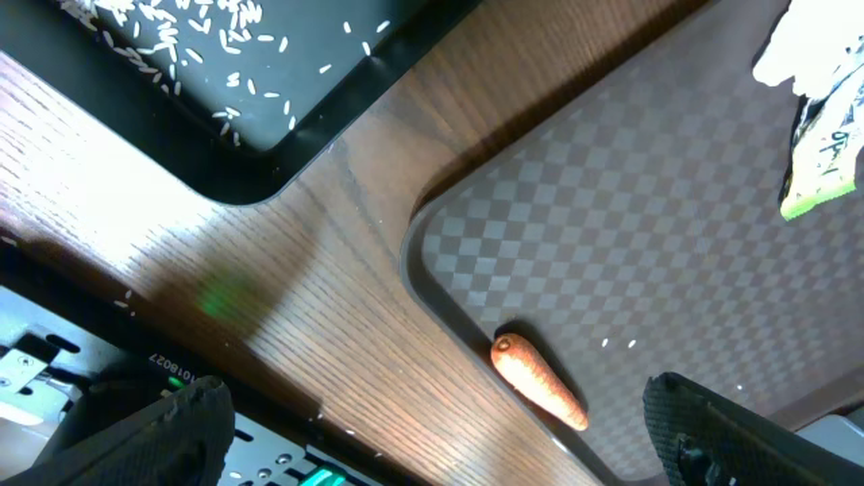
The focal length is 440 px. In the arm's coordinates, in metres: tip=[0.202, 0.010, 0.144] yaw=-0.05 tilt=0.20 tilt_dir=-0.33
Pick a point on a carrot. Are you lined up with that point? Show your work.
Carrot: pixel (523, 369)
Spot straight below the gripper: (376, 164)
Offset right in the picture ≈ 0.086 m
Offset up in the picture ≈ -0.134 m
Picture right, in the arm's axes = (cos(yaw), sin(yaw)) = (cos(-0.05), sin(-0.05)) = (0.999, -0.050)
Picture up, in the arm's axes = (-sin(yaw), cos(yaw)) = (0.050, 0.999)
Move = offset right * picture right + offset up * picture up = 0.086 * (0.999, -0.050) + (-0.134) * (0.050, 0.999) = (0.079, -0.138) m
Target = tip + move = (0.202, 0.010) + (0.079, -0.138) = (0.281, -0.128) m
Distance to move = sqrt(0.079^2 + (-0.138)^2) = 0.159 m
Lined up (within 0.02 m)? 0.159 >= 0.02, so no
